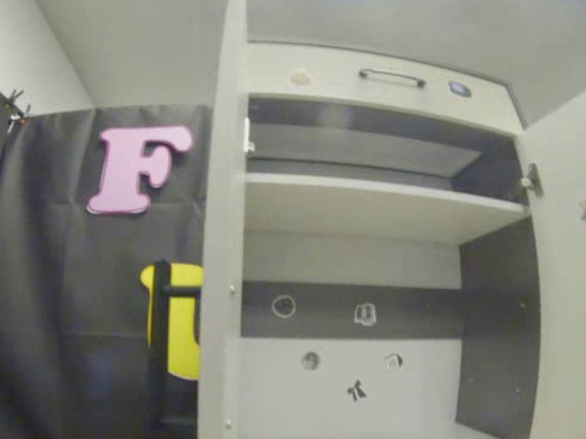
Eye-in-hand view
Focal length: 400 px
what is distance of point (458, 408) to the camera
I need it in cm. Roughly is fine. approx. 50cm
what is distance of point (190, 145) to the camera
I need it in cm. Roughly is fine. approx. 91cm
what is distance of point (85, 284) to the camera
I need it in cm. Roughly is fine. approx. 71cm
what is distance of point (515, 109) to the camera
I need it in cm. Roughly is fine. approx. 49cm
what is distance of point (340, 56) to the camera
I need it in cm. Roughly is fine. approx. 47cm
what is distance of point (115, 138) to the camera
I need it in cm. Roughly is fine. approx. 90cm
